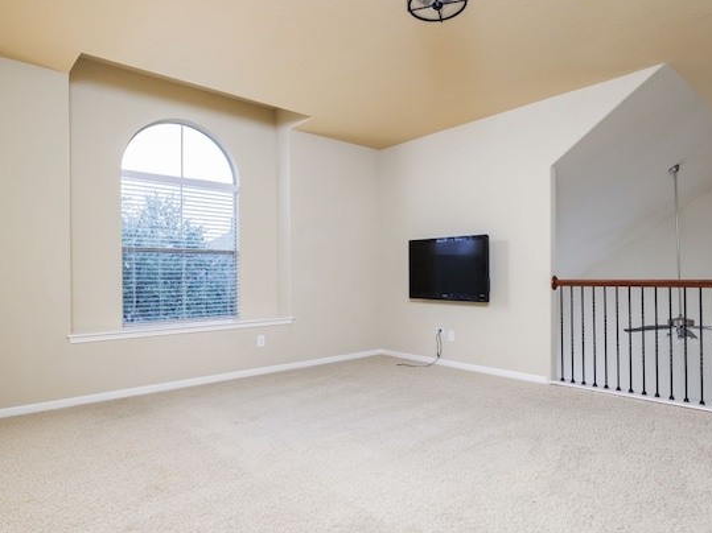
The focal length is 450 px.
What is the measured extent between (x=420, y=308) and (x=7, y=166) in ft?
13.3

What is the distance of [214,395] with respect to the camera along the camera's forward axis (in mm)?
4021

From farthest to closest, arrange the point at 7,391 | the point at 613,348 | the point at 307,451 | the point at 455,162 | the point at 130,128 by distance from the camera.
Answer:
the point at 613,348
the point at 455,162
the point at 130,128
the point at 7,391
the point at 307,451

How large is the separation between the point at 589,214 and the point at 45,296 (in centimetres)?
530

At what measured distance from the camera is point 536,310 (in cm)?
425

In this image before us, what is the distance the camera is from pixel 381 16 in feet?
9.49

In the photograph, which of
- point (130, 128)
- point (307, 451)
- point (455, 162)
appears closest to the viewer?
point (307, 451)

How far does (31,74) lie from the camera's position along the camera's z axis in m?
3.68

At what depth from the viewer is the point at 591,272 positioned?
245 inches

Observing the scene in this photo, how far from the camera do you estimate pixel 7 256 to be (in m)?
3.56

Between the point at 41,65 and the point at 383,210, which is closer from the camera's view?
the point at 41,65

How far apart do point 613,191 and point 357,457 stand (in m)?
4.09

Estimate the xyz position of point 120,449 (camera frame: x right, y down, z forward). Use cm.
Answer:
(-143, 112, 280)

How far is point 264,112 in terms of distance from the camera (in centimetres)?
530

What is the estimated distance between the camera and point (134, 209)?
14.3ft

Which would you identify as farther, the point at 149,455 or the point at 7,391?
the point at 7,391

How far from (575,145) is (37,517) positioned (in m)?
4.47

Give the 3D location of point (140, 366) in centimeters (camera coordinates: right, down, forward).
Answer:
(-191, 89, 411)

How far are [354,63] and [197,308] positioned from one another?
284 cm

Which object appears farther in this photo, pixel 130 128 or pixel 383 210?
pixel 383 210

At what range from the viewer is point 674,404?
11.1ft

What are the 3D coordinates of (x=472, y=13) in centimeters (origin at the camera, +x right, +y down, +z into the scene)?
(73, -157, 281)

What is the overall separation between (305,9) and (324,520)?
2.83 metres
